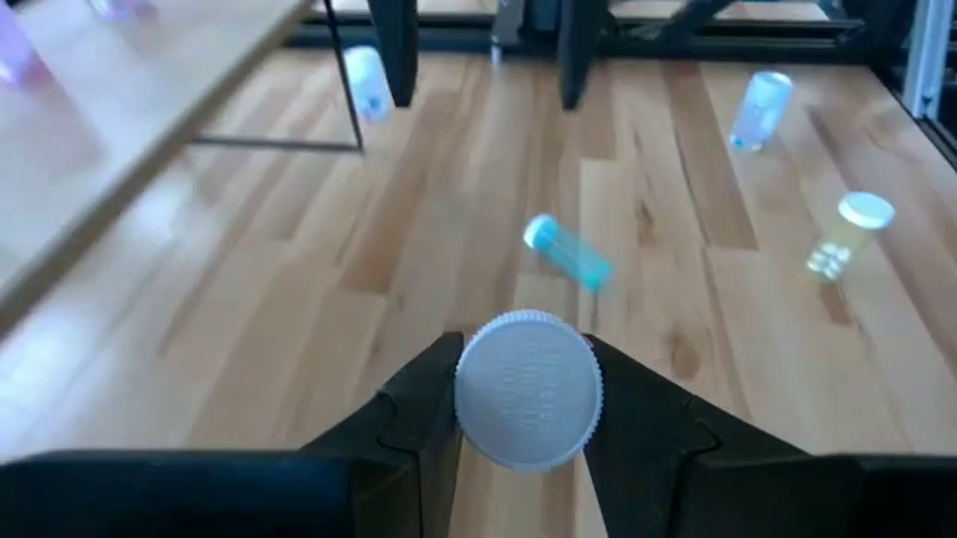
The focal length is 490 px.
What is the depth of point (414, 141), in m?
0.47
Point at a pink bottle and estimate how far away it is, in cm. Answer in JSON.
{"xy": [24, 62], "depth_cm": 26.1}
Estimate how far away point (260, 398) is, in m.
0.29
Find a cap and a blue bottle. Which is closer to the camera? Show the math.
Cap: pixel (527, 372), depth ≈ 8.7 cm
Blue bottle: pixel (549, 239), depth ≈ 35.0 cm
Depths: 8.7 < 35.0
Closer: cap
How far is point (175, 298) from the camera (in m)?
0.35
